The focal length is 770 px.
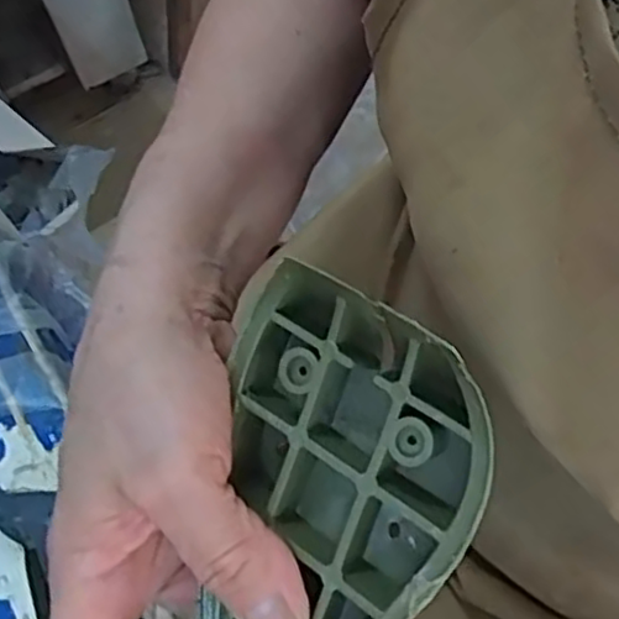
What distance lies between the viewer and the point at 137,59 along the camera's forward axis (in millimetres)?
1236

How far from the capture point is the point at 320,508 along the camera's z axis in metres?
0.243

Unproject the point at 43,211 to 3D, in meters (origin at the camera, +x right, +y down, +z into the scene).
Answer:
(-0.182, -0.069, 0.526)

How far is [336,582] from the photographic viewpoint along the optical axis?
222 mm

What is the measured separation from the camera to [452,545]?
0.209 m

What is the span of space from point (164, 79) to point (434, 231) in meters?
1.135

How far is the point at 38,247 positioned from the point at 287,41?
0.561ft

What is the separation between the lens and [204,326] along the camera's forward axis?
24.6 centimetres

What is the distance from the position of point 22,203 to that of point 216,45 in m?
0.289

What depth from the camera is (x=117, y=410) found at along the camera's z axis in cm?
21.1

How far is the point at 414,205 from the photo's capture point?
24.6cm

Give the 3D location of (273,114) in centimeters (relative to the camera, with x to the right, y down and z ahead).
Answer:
(-1.4, -7.8, 29.7)

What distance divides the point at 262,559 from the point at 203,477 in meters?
0.029

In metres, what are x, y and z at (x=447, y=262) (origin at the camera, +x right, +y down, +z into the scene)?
(0.042, -0.015, 0.232)

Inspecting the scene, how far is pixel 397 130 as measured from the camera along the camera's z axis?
0.817 ft

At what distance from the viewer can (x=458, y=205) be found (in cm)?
22.0
